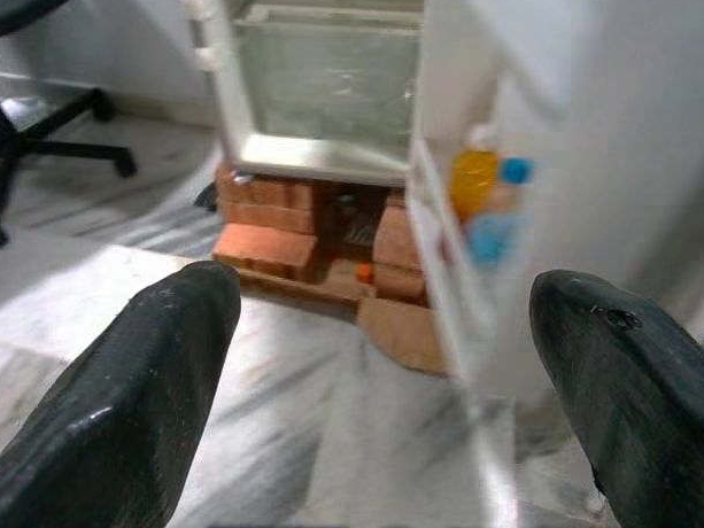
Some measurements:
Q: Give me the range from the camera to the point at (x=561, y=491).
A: 27.4 in.
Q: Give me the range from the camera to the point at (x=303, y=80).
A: 31.9 in.
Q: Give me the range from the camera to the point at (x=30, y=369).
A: 33.6 in.
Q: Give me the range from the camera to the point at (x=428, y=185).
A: 24.1 in.
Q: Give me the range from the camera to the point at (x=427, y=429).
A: 30.1 in.
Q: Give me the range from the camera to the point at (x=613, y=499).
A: 2.8 in.
